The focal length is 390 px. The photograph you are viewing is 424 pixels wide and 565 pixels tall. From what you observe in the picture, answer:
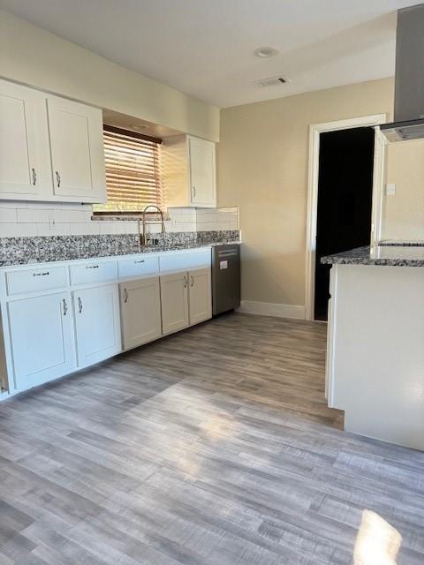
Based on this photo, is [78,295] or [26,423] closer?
[26,423]

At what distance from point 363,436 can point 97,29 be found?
10.7 ft

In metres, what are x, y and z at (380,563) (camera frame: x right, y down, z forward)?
(0.56, 0.93, 1.27)

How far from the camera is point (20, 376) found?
2.53 meters

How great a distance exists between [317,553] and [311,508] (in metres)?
0.22

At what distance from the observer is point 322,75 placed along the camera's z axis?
3.76 m

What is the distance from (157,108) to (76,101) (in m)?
0.98

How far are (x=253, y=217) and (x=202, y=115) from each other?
1359 millimetres

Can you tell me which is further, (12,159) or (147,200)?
(147,200)

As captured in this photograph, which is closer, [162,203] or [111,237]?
[111,237]

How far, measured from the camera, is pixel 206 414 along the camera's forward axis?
231 cm

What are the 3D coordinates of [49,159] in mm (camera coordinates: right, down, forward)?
(-1255, -954, 2986)

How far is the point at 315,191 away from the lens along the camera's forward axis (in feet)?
14.2

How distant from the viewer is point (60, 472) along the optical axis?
179cm

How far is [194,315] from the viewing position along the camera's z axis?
4172 millimetres

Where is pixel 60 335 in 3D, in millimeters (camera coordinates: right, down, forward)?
(-1084, 382, 2758)

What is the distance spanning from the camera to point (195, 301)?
13.7 feet

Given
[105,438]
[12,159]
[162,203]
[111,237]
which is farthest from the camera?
[162,203]

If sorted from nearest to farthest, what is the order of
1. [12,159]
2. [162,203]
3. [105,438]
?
[105,438] < [12,159] < [162,203]

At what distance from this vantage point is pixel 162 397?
2547mm

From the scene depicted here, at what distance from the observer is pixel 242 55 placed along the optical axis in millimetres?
3305

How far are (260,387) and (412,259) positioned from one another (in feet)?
4.46

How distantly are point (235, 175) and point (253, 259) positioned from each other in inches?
42.6
